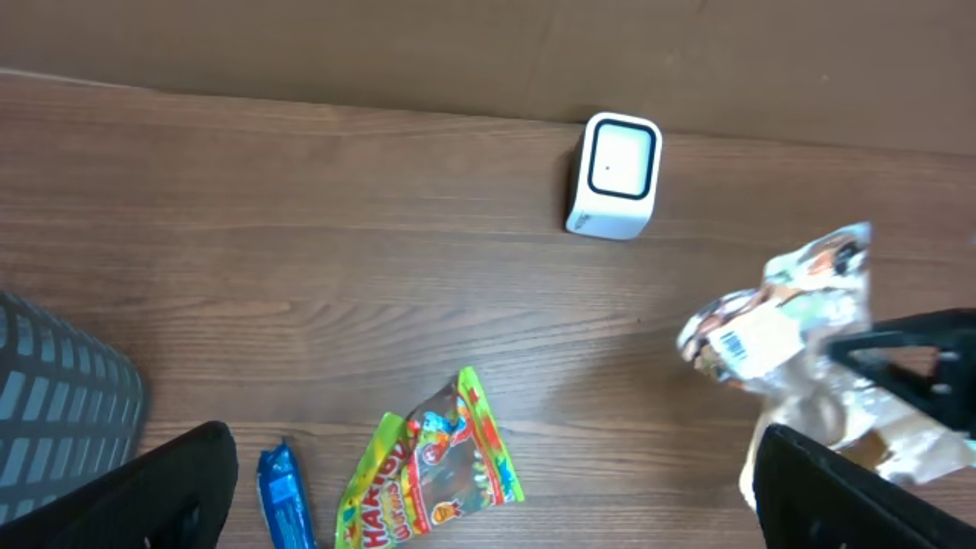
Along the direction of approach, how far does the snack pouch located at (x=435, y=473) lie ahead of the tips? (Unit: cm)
25.1 cm.
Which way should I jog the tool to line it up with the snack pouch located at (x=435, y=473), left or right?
Left.
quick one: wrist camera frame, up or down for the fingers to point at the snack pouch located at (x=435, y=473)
Down.
